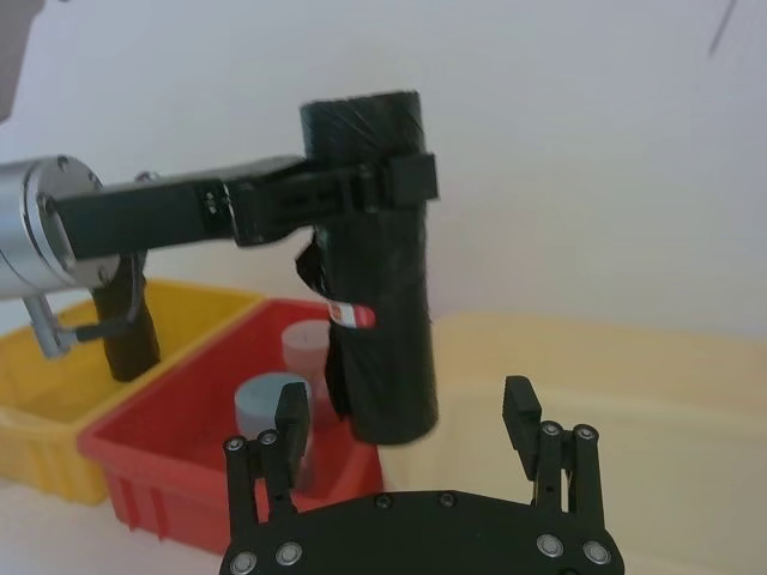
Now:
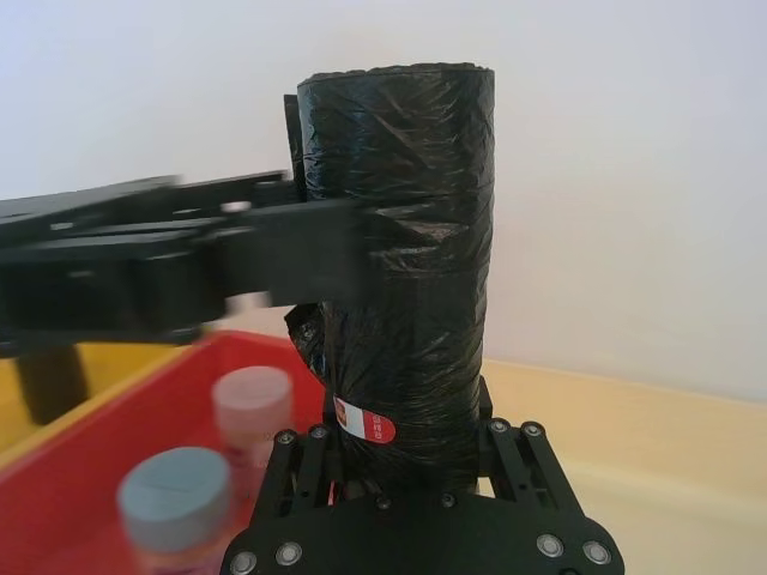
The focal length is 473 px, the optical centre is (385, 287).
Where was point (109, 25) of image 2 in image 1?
[129, 43]
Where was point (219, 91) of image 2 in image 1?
[232, 97]
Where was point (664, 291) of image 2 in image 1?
[613, 246]
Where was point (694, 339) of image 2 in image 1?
[639, 284]
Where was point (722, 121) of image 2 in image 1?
[647, 109]
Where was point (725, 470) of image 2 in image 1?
[666, 382]
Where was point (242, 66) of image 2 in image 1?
[252, 75]
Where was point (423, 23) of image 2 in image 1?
[409, 36]
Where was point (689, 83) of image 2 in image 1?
[621, 80]
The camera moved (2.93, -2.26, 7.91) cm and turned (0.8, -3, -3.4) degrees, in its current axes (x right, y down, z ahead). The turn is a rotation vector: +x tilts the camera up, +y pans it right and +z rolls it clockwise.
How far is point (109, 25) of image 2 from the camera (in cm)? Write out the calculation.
Match in image 1: (129, 43)
Lens distortion: small
Corrected for the turn = (129, 43) rotated by (-0.8, 3, 3.4) degrees = (176, 44)
Disparity in x = 176 - 109 = 67 px
Pixels from centre = 176 - 385 = -209 px
Depth = (focal length * move right - pixels from centre * move ahead) / disparity = (473 * 2.93 - (-209) * 7.91) / 67 = (1385.89 - (-1653.19)) / 67 = 3039.08 / 67 = 45.4 cm
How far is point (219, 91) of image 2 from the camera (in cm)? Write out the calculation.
Match in image 1: (232, 97)
Lens distortion: small
Corrected for the turn = (232, 97) rotated by (-0.8, 3, 3.4) degrees = (271, 100)
Disparity in x = 271 - 219 = 52 px
Pixels from centre = 271 - 385 = -114 px
Depth = (focal length * move right - pixels from centre * move ahead) / disparity = (473 * 2.93 - (-114) * 7.91) / 52 = (1385.89 - (-901.74)) / 52 = 2287.63 / 52 = 44.0 cm
